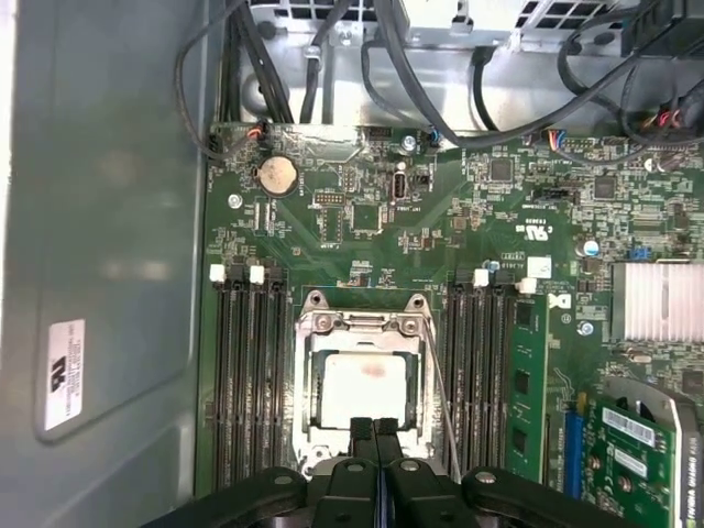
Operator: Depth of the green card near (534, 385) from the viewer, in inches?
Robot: 8.3in.
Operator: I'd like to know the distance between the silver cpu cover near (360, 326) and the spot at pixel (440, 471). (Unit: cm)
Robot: They're about 12.2cm apart.
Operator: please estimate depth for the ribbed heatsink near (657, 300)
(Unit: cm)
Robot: About 22.9cm from the camera.
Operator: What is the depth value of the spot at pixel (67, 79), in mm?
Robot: About 121mm.
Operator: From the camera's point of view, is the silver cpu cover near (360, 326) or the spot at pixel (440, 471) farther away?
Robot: That would be the silver cpu cover near (360, 326).
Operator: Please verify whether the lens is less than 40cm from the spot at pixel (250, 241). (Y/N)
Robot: Y
